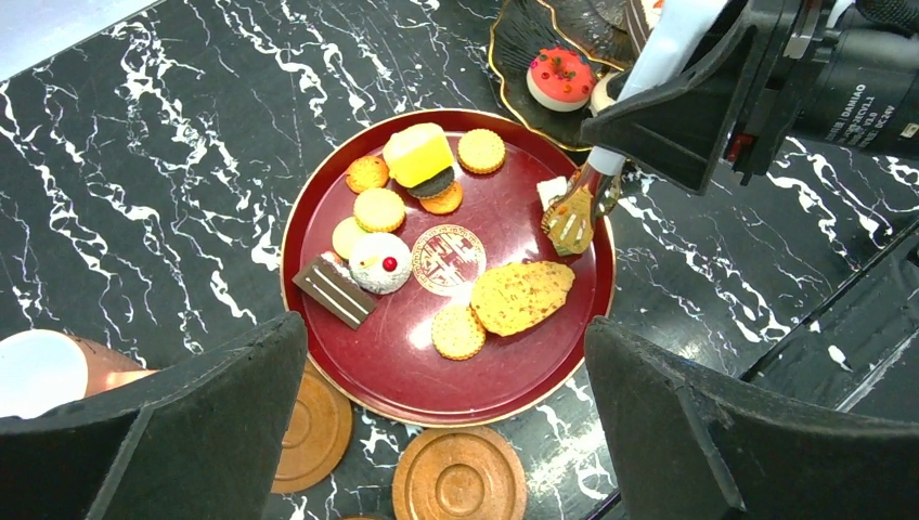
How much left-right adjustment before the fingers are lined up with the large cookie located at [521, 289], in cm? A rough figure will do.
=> 6 cm right
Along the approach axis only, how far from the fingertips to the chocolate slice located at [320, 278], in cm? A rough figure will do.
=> 16 cm
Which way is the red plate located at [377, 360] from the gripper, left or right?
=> left
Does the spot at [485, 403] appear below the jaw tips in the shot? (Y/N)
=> Y
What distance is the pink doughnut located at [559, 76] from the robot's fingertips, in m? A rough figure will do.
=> 0.39 m
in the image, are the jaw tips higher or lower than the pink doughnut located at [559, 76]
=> lower
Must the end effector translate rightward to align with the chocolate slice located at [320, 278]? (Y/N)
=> N
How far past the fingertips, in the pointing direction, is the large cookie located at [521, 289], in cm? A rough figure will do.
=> 16 cm
